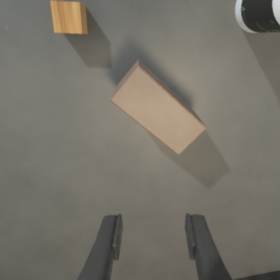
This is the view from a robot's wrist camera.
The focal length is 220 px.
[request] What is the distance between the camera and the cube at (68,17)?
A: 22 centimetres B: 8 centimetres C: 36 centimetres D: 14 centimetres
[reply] A
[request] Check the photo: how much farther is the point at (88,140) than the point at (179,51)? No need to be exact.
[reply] 5 centimetres
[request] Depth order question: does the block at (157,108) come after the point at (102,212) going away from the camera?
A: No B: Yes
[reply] A
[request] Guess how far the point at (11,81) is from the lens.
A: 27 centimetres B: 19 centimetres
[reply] A
